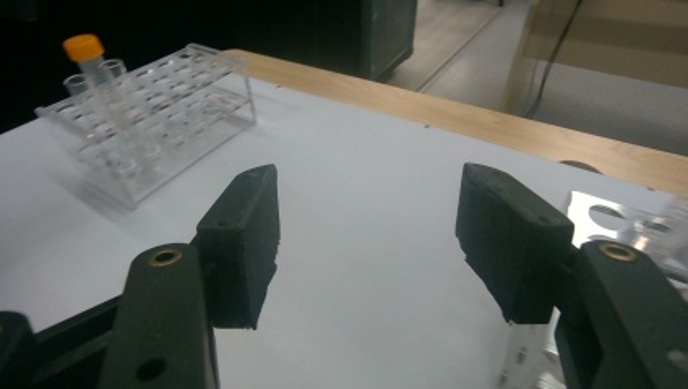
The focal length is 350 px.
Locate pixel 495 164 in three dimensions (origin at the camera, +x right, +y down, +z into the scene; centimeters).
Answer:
(14.0, -2.8, 32.5)

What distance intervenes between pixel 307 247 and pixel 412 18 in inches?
73.50

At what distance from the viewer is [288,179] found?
319 millimetres

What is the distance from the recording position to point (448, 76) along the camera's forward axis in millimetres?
1945

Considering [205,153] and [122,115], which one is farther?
[205,153]

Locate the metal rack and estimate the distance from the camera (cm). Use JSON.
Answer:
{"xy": [625, 224], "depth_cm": 17.4}

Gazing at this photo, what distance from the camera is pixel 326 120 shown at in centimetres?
38.7

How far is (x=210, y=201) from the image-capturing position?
0.982 feet

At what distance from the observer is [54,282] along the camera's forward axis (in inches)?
9.65

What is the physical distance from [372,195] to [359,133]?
93 mm

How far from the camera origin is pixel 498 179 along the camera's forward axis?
0.09 m

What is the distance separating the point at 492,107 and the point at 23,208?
5.783 ft

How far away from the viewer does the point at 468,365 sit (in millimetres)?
198

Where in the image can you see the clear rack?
(153, 112)

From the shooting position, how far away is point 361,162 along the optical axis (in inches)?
13.09

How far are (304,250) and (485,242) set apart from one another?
0.608ft

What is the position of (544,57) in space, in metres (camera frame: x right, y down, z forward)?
(0.722, -0.493, 1.261)

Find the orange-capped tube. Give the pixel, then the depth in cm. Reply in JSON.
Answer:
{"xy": [93, 70], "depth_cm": 25.7}

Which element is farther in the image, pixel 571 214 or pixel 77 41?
pixel 77 41

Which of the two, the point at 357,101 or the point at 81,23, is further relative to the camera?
the point at 81,23
